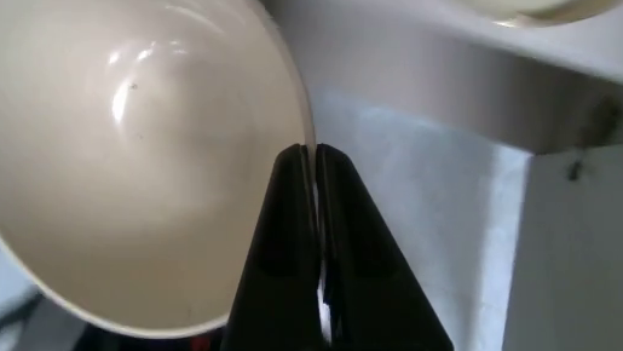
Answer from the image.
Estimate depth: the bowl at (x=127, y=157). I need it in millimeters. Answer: roughly 191 mm
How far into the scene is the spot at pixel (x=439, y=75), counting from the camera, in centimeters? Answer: roughly 57.8 cm
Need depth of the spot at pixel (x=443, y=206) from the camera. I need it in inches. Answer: roughly 27.9 in
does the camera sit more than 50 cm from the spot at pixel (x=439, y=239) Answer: yes
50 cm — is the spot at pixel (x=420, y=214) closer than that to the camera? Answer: no
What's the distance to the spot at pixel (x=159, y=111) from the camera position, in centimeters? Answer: roughly 18.8 cm
